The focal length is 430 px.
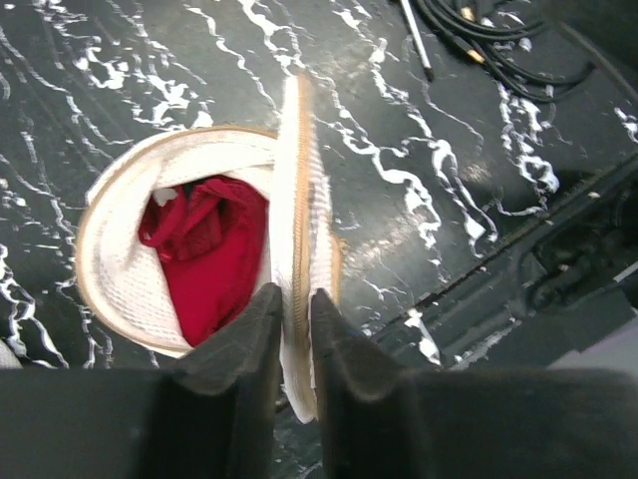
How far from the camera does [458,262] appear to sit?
400 mm

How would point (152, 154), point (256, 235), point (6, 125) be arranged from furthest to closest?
point (6, 125) > point (256, 235) > point (152, 154)

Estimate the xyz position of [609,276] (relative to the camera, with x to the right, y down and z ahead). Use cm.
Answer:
(26.9, 3.5, 40.7)

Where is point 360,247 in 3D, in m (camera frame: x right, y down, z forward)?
(0.037, 0.008, 0.391)

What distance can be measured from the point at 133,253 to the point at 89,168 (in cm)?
13.1

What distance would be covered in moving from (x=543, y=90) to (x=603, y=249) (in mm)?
154

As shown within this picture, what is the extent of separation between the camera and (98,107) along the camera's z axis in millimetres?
361

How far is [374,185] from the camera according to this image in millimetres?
386

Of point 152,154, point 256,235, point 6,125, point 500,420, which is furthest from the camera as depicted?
point 6,125

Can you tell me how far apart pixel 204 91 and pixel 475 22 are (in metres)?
0.235

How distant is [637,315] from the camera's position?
418mm

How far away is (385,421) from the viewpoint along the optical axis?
40 mm

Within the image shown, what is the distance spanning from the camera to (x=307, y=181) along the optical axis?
0.146 meters

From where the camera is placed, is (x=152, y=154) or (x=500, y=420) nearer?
(x=500, y=420)

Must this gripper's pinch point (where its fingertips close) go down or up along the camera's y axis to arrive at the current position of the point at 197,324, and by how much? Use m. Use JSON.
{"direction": "down", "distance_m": 0.041}

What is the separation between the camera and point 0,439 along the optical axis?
2.9cm

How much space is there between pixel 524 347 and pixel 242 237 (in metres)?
0.291

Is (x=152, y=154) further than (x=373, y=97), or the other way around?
(x=373, y=97)

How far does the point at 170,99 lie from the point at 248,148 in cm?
13.7

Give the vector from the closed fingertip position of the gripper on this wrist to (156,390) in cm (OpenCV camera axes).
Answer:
(-0.5, -0.7, -11.5)

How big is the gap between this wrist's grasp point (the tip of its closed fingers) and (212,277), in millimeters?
169

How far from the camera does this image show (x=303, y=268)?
138 millimetres

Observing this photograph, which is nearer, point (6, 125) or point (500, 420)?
point (500, 420)

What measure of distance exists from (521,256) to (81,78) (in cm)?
42.2

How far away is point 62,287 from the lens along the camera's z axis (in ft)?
1.227

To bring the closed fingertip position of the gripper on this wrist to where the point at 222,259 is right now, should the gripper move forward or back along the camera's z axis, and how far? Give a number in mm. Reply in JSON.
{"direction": "forward", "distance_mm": 155}

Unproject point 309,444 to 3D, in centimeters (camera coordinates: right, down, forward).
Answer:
(-0.9, 19.6, 41.0)
